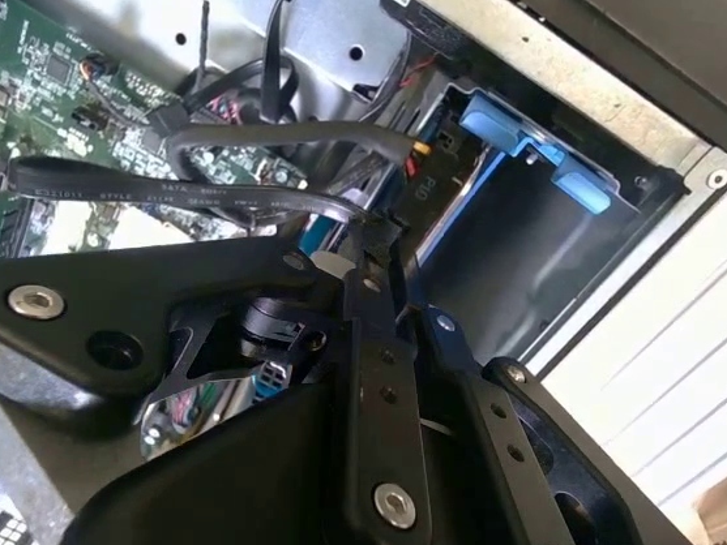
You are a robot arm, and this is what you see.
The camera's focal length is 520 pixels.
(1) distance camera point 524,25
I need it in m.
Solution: About 0.120 m
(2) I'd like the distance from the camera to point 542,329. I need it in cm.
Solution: About 16.8 cm
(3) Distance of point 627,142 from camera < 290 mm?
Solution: Yes
